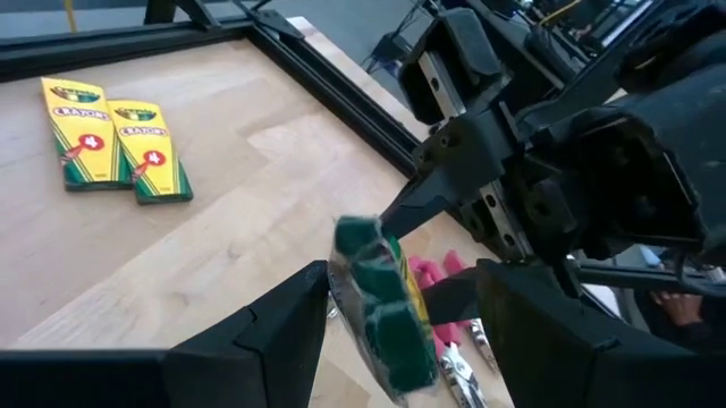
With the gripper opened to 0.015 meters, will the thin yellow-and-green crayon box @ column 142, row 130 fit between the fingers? No
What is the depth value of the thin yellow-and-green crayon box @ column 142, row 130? About 0.29 meters from the camera.
